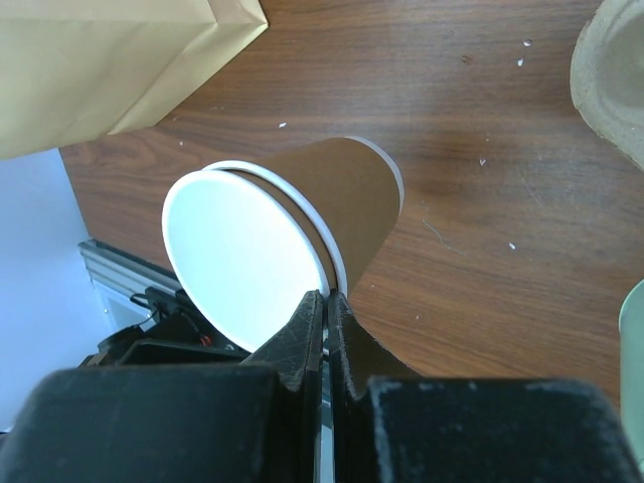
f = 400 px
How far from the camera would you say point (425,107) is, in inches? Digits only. 10.8
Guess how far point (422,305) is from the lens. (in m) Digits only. 0.350
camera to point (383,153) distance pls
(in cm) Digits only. 20.2
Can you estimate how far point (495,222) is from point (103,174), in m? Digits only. 0.534
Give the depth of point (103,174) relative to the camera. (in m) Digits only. 0.564
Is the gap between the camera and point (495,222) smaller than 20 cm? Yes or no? no
